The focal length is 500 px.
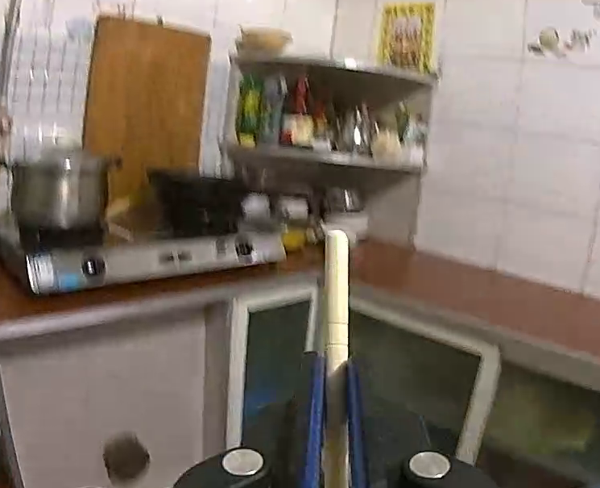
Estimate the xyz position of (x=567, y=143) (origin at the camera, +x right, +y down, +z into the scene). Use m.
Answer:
(0.857, -0.328, 1.416)

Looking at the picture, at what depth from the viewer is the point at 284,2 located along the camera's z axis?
5.958 feet

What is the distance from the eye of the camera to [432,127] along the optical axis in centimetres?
175.6

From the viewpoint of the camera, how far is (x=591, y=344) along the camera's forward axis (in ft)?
3.25

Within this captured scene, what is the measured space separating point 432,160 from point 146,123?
3.332 ft

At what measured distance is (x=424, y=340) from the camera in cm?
120.2

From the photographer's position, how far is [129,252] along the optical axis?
103.4 cm

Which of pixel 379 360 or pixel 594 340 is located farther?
pixel 379 360

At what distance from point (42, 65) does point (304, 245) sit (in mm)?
1008

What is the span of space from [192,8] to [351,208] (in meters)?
0.94

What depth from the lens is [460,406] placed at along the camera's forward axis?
1141 mm

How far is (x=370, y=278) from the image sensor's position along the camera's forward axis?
1371 mm

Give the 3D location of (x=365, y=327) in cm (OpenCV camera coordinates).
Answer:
(17.6, 22.7, 133.0)

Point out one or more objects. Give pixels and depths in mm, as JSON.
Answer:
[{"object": "pale wooden chopstick", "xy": [339, 296], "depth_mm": 137}]

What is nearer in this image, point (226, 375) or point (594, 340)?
point (594, 340)

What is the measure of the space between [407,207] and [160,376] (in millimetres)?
1123

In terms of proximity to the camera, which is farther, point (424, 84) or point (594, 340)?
point (424, 84)

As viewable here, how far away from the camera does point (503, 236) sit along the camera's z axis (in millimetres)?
1601
